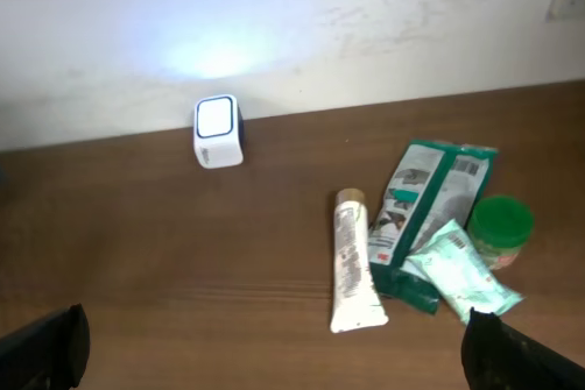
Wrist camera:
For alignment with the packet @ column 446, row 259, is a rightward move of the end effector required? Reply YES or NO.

YES

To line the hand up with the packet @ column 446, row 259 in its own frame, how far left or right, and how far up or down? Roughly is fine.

Shift 23 centimeters right and 20 centimeters down.

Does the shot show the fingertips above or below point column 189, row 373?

In the shot, the fingertips are above point column 189, row 373.

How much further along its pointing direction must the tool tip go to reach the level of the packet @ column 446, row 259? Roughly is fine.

33 centimeters ahead.

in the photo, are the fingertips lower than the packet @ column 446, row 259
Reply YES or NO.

YES.

